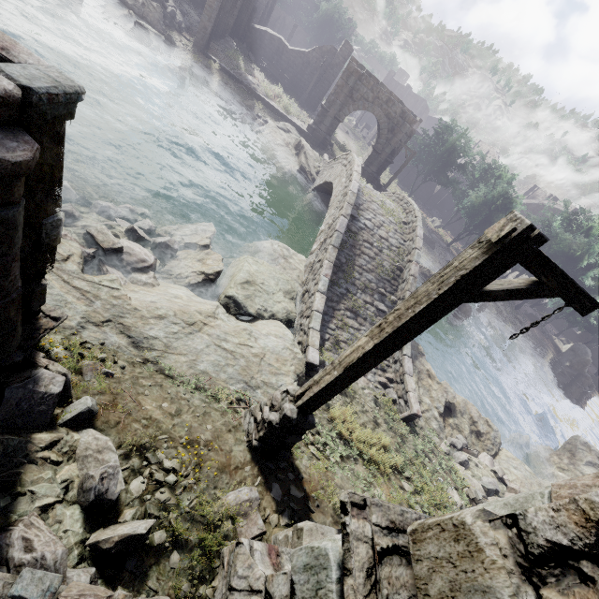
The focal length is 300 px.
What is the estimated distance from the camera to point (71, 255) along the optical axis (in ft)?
19.4

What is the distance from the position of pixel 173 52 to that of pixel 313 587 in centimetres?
2833

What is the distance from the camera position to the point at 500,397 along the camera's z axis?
69.3 feet

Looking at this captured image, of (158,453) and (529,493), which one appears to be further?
(158,453)

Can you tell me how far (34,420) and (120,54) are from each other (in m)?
23.4

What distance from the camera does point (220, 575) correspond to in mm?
3207

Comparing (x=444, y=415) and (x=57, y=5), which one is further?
(x=57, y=5)

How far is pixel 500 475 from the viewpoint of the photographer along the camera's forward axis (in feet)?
31.5

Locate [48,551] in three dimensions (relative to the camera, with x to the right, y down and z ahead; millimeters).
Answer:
(-1926, 1933, 2295)

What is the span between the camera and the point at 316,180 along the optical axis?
2012 centimetres

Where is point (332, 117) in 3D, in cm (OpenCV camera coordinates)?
(277, -1518, 2497)

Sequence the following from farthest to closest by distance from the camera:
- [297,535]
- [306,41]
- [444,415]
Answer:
[306,41]
[444,415]
[297,535]

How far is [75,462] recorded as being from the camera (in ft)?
10.3

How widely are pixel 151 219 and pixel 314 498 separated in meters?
9.04

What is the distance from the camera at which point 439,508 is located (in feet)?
21.6

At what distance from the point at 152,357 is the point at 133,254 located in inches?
121

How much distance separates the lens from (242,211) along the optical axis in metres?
15.1

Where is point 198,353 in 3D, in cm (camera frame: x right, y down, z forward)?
(-203, 109, 605)

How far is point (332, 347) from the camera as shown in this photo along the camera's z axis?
31.3ft

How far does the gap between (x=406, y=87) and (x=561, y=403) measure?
217 ft

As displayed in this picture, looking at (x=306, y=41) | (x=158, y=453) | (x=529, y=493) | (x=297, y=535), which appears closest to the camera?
(x=529, y=493)

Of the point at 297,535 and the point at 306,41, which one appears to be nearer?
the point at 297,535

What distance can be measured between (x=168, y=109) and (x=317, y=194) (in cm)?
1015
